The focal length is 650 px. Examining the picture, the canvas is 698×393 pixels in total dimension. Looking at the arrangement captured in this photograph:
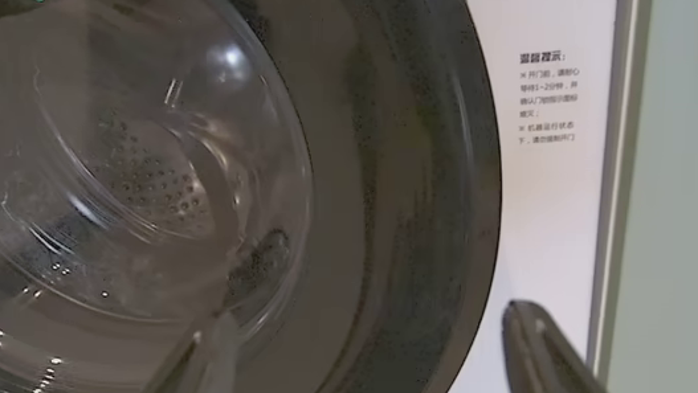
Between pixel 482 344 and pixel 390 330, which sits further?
pixel 482 344

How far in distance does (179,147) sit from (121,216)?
0.062 meters

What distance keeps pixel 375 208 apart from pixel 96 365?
228 mm

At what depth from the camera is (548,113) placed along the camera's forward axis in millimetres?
313

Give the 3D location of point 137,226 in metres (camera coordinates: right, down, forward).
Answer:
(-0.127, 0.019, 0.384)

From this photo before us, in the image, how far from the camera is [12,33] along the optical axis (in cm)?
34.7

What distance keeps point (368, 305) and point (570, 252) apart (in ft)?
0.374

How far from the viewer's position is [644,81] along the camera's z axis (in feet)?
0.997

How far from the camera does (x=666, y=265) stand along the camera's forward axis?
1.115 ft

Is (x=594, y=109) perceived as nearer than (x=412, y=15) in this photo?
No

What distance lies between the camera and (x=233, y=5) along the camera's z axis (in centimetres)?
29.8

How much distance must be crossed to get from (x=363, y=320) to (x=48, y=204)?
0.668 ft

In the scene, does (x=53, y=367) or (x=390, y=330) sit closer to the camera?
(x=390, y=330)

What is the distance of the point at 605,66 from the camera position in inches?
11.90

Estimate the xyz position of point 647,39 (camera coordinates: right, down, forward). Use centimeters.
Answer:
(13.8, -7.3, 29.6)

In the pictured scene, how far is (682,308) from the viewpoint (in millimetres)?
350

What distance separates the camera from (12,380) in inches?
15.85

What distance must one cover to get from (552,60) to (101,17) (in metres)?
0.226

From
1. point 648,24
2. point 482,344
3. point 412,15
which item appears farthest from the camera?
point 482,344

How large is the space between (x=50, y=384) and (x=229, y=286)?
13.9 centimetres

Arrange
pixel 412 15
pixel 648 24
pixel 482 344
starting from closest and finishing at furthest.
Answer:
1. pixel 412 15
2. pixel 648 24
3. pixel 482 344

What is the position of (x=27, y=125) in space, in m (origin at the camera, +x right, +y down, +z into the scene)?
(-0.182, -0.039, 0.367)

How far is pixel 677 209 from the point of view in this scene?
328 mm
